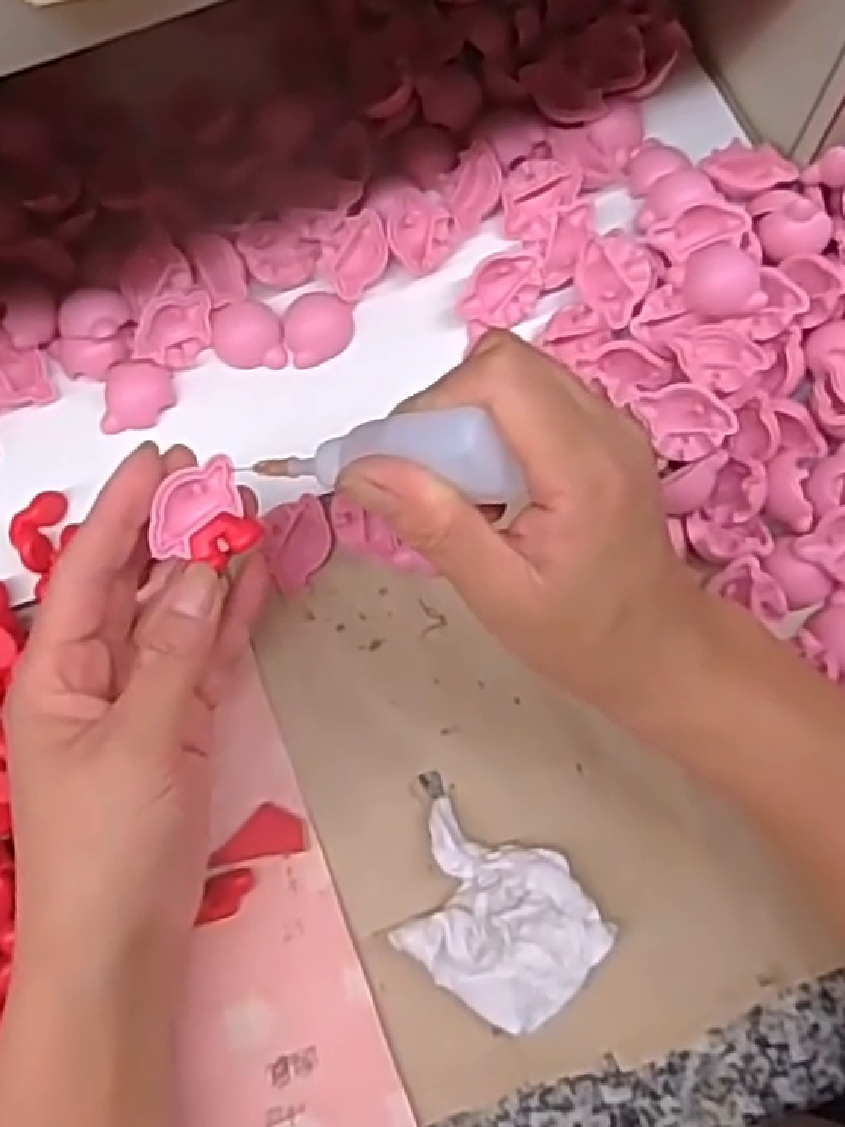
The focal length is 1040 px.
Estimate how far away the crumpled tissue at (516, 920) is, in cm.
35.8
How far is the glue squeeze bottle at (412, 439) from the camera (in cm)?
28.2
